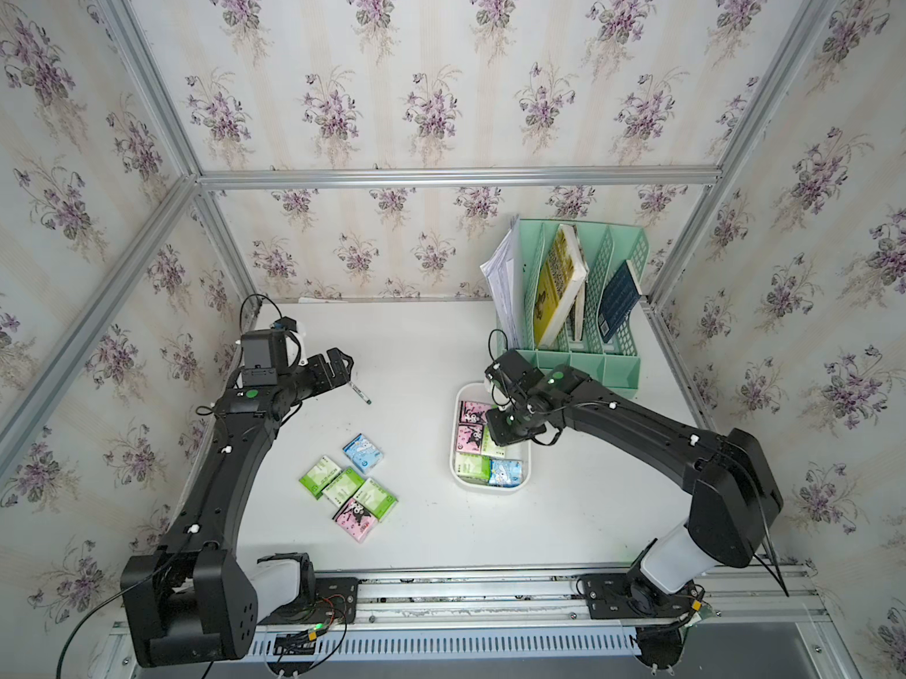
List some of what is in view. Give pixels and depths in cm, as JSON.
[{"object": "thin book in organizer", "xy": [579, 313], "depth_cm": 105.5}, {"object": "aluminium mounting rail", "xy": [737, 595], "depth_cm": 77.0}, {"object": "yellow book", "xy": [551, 312], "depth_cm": 101.0}, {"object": "dark blue notebook", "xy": [614, 307], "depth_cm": 108.7}]
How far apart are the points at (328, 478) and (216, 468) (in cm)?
41.6
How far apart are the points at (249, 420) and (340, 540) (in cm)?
40.5
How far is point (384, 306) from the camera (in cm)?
125.9
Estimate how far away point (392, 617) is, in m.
0.744
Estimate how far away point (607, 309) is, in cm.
111.7
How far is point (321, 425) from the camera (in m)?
0.975
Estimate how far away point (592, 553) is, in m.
0.838
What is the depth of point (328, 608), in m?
0.736
